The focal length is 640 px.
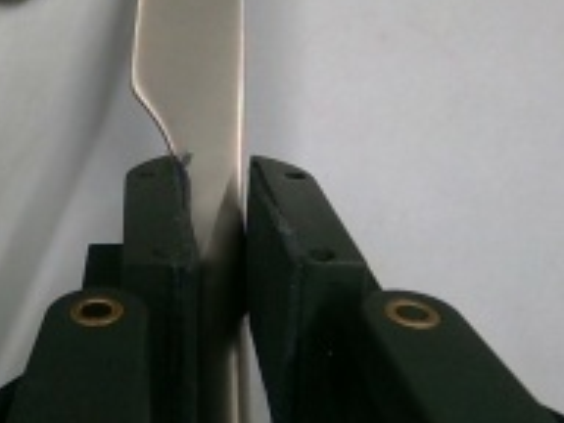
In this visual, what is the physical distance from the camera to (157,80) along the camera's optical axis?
0.113 m

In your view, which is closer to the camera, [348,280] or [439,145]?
[348,280]

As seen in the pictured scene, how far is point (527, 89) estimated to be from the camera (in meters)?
0.164

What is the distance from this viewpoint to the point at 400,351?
0.067 metres

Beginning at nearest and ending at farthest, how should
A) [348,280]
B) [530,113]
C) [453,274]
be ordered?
[348,280] → [453,274] → [530,113]

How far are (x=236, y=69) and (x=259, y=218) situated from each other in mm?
38

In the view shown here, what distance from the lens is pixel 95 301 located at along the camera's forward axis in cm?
7.0

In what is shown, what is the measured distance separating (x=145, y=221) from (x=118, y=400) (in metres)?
0.032

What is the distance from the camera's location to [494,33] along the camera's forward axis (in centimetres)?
17.0

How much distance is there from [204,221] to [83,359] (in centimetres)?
4.0

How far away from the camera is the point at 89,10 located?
6.26 inches

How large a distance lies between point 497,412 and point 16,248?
102 millimetres

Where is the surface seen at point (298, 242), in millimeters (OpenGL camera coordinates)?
(2, -4, -80)

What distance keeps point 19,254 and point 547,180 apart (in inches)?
4.58

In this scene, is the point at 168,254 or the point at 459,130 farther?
the point at 459,130

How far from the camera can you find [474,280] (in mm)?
140

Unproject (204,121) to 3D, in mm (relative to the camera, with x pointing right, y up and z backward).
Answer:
(-14, 15, -109)

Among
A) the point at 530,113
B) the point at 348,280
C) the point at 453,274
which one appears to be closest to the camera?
the point at 348,280

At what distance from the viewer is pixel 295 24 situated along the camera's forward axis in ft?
0.540

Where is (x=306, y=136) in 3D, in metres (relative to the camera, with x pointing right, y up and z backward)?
(0.005, 0.017, -0.150)

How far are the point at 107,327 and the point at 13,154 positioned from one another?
0.290 ft

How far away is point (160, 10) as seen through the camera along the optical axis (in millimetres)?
122
